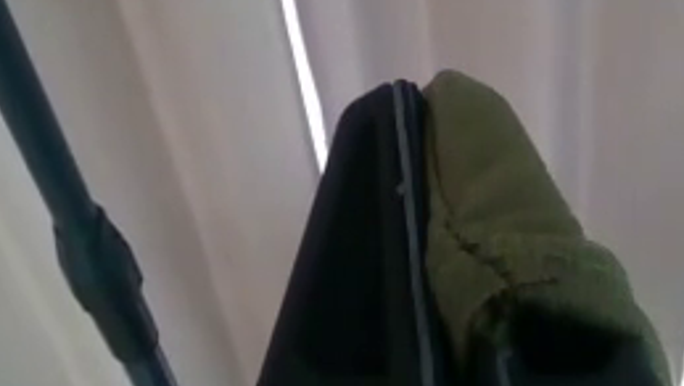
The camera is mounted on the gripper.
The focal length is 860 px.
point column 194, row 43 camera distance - 65.8 centimeters
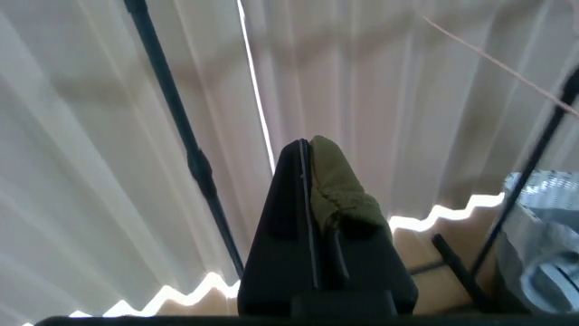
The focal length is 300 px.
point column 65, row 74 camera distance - 57.4 centimeters
